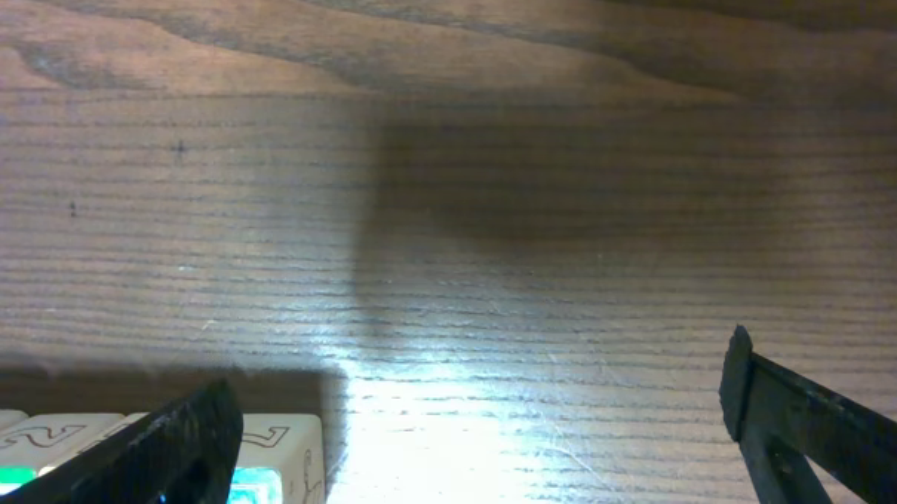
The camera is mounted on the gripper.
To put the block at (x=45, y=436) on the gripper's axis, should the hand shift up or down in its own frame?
down
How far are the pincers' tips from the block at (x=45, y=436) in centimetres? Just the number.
12.0
